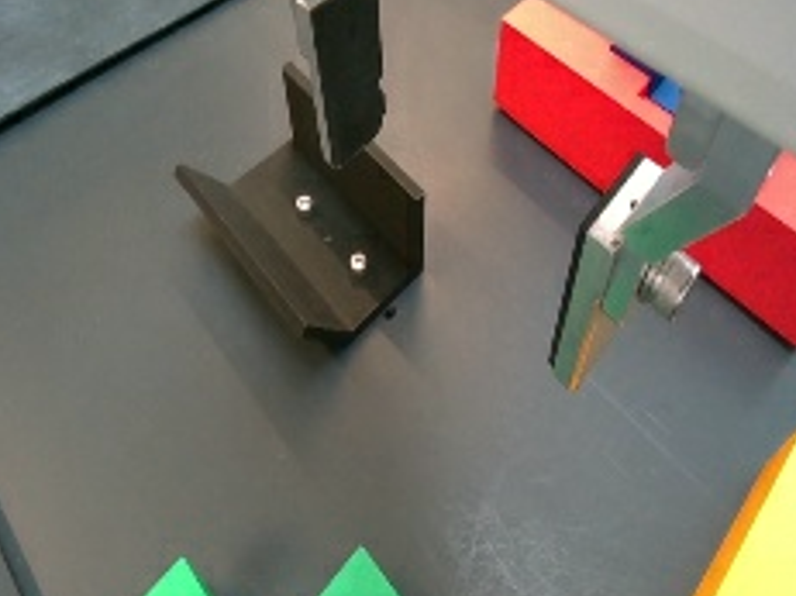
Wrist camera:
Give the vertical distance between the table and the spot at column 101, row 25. 1.7 centimeters
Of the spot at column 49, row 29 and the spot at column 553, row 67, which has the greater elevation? the spot at column 553, row 67
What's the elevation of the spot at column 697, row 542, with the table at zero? 0.0 centimeters
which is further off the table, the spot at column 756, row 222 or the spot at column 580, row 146 the spot at column 756, row 222
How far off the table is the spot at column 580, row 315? 15.2 centimeters
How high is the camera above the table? 25.3 centimeters
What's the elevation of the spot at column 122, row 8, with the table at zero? 2.0 centimeters
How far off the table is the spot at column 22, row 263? 0.0 centimeters
